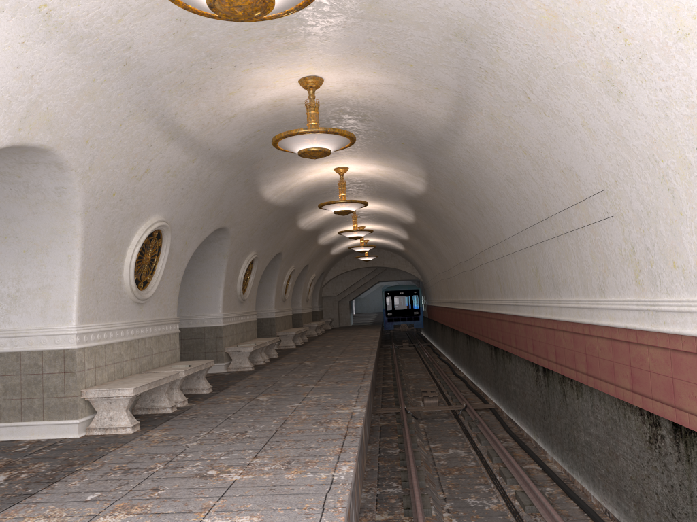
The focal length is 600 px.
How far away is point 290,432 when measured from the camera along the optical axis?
631 cm

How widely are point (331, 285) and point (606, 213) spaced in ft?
88.6

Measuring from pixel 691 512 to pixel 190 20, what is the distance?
5.71m

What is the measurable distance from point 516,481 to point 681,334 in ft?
12.6

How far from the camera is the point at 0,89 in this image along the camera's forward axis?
14.8ft

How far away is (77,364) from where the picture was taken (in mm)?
6722

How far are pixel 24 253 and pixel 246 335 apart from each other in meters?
8.41

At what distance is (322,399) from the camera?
27.5 feet

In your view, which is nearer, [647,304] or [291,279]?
[647,304]

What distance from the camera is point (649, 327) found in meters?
4.84

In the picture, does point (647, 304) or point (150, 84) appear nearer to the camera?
point (647, 304)

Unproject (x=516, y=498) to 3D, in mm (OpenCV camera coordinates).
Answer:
(1922, 2725, 6914)

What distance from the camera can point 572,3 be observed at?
390cm

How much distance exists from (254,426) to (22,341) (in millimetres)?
2760

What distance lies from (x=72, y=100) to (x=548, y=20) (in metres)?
3.96

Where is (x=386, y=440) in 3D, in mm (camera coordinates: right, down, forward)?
(637, 3023, 10174)

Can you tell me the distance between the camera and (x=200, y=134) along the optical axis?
763 centimetres

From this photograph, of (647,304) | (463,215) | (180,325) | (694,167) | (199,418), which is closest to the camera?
(694,167)

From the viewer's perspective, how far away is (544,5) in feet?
13.5

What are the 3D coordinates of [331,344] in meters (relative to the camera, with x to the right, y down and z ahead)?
(-0.53, 2.67, 19.18)

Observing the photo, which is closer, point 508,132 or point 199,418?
point 508,132

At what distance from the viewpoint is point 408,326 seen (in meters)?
35.2

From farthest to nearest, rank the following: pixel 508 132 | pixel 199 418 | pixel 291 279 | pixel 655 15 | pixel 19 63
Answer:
pixel 291 279 > pixel 199 418 > pixel 508 132 > pixel 19 63 > pixel 655 15
